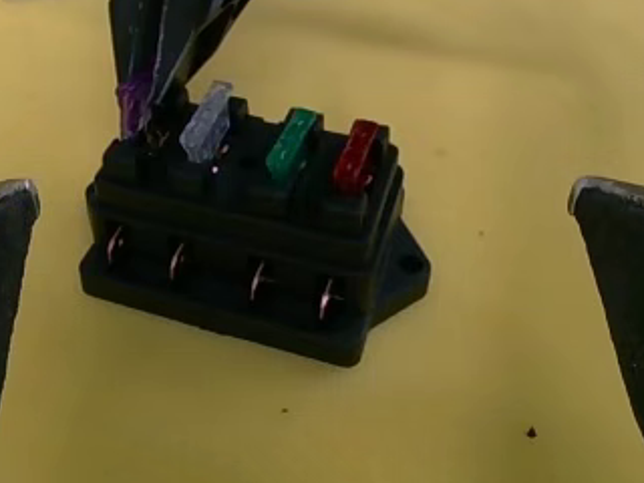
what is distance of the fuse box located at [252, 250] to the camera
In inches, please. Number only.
6.6

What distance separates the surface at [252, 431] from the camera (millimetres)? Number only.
163

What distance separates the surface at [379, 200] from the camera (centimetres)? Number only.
16.8

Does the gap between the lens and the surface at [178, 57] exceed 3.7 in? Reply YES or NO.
YES

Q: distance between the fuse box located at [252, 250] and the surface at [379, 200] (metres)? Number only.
0.028

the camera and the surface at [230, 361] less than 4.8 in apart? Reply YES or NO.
NO

